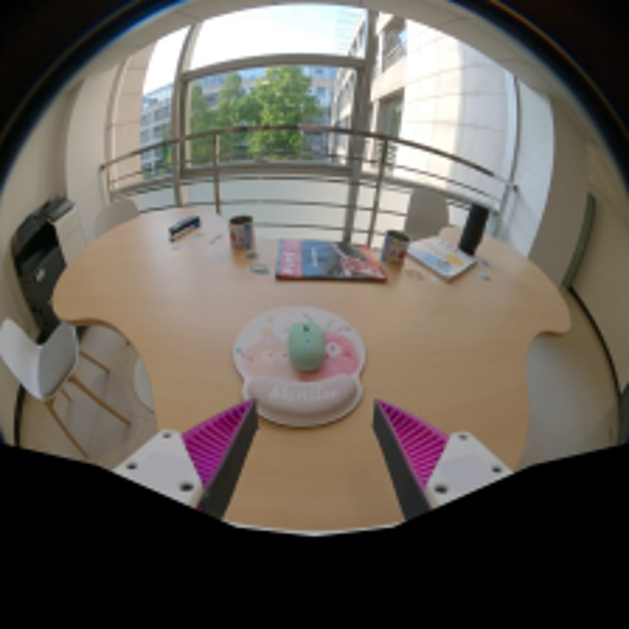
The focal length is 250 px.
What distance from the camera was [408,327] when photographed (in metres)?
0.489

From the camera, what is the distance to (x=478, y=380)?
390 millimetres

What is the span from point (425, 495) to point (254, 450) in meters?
0.284

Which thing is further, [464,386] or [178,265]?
[178,265]

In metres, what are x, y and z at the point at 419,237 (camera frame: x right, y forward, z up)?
(0.685, 1.451, 0.499)

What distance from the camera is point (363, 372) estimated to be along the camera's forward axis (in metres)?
0.400

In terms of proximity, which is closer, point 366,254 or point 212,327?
point 212,327

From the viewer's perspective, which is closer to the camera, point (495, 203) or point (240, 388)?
point (240, 388)

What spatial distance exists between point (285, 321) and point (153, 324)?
28.7cm

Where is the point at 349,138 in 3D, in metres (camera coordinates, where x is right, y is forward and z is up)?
(0.266, 1.526, 1.344)

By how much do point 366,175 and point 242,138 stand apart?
1037mm

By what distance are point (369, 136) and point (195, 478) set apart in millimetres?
2004

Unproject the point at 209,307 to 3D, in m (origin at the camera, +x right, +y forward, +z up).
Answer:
(-0.226, 0.491, 0.013)

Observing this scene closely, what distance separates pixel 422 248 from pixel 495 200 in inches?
77.24

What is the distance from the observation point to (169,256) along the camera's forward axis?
2.117ft

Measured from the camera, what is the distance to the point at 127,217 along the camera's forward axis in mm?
1126

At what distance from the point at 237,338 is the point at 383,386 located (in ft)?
0.878

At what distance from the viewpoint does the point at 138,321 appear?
43.9 cm

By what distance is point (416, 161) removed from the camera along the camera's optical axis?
1621 millimetres

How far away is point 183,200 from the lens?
1816mm

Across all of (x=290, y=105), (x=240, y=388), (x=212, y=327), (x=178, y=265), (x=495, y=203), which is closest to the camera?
(x=240, y=388)

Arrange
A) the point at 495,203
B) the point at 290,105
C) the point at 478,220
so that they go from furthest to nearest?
the point at 495,203
the point at 290,105
the point at 478,220

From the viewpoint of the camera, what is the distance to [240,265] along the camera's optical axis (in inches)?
24.42
